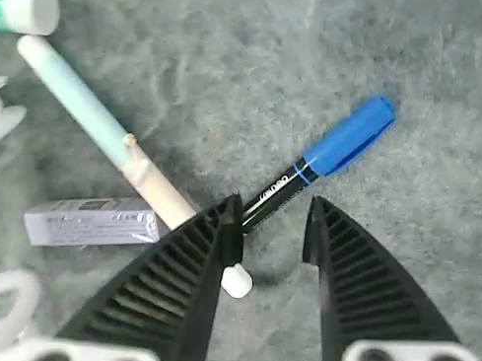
Planning a pinch grasp: is the small grey box narrower than the 50 mm finger gap?
Answer:
Yep.
What is the true length of the small grey box, not its size in pixels, in millimeters?
Answer:
61 mm.
